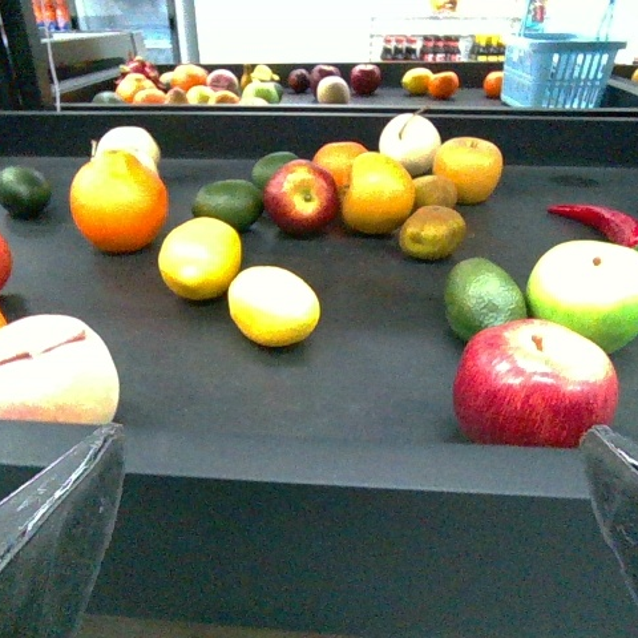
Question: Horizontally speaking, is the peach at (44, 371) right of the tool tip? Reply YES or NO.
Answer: NO

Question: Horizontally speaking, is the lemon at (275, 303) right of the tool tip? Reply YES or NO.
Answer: NO

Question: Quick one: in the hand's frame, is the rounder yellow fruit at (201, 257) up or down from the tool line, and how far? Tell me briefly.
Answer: Shift 0.103 m down.

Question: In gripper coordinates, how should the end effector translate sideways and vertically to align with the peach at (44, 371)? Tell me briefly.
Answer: Shift 0.143 m left and 0.088 m down.

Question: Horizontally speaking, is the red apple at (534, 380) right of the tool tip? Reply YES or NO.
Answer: YES

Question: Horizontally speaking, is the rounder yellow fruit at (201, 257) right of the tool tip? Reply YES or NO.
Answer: NO

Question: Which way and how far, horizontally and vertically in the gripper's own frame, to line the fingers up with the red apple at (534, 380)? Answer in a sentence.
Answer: It's 0.102 m right and 0.080 m down in the gripper's frame.

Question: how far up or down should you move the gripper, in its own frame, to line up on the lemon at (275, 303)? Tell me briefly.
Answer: It's 0.110 m down.

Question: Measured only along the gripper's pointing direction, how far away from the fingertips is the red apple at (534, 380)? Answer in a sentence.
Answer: To be level with the red apple at (534, 380), the gripper must still advance 0.131 m.

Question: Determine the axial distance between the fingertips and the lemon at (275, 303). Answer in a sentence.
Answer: Counting only the direction the gripper points, the lemon at (275, 303) is ahead of the jaw tips by 0.267 m.

